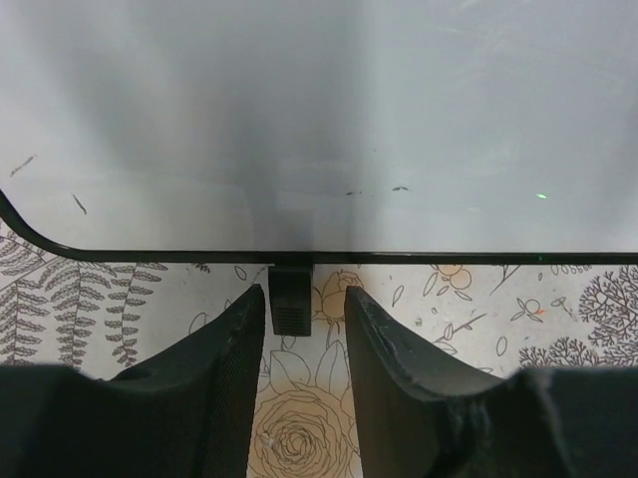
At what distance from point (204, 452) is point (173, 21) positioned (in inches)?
3.10

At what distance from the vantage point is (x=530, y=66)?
9.4 cm

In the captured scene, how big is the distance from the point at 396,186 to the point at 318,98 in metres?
0.035

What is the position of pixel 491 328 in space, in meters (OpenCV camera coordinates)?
(0.067, 0.035, 0.167)

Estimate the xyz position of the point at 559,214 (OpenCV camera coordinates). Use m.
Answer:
(0.072, -0.007, 0.130)

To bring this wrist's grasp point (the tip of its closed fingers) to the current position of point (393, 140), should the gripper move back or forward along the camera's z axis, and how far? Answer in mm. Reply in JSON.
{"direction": "back", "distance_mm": 42}

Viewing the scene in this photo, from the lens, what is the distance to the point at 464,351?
166 mm

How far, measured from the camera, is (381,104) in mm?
99

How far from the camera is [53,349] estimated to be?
0.155 meters

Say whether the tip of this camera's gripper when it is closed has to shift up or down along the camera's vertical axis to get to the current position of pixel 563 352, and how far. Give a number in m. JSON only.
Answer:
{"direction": "down", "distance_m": 0.024}

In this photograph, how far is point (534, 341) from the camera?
16.8 centimetres

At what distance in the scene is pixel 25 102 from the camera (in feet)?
0.324

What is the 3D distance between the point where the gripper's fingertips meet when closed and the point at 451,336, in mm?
60

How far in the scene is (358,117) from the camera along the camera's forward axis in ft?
0.332

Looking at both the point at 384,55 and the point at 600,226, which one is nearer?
the point at 384,55

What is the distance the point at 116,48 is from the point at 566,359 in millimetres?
182

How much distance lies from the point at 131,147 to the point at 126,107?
0.48 inches

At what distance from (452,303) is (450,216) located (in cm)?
5.2

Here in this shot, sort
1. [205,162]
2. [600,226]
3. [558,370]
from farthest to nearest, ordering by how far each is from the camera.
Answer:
[600,226] → [205,162] → [558,370]

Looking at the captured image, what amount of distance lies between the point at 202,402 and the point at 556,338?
0.510 ft

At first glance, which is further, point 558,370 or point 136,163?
point 136,163

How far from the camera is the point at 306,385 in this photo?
16.0 centimetres

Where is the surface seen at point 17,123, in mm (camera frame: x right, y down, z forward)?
(-74, -28, 104)

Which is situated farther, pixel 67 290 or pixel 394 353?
pixel 67 290

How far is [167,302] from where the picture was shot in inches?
6.31

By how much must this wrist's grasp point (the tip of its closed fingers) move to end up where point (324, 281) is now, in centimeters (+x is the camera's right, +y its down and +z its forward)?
(0.7, -0.4, 1.6)

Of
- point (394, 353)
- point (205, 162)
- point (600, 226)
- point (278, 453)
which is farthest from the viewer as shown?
point (278, 453)
